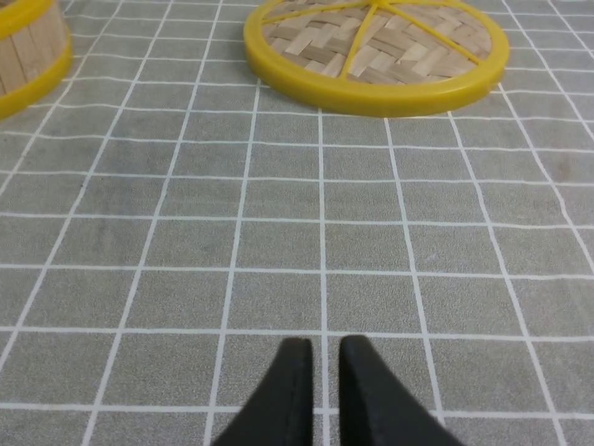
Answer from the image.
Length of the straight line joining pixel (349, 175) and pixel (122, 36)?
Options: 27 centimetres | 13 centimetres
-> 27 centimetres
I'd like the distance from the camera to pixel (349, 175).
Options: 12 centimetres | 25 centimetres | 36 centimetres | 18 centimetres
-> 36 centimetres
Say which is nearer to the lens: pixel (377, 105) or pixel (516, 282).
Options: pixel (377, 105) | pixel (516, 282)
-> pixel (516, 282)
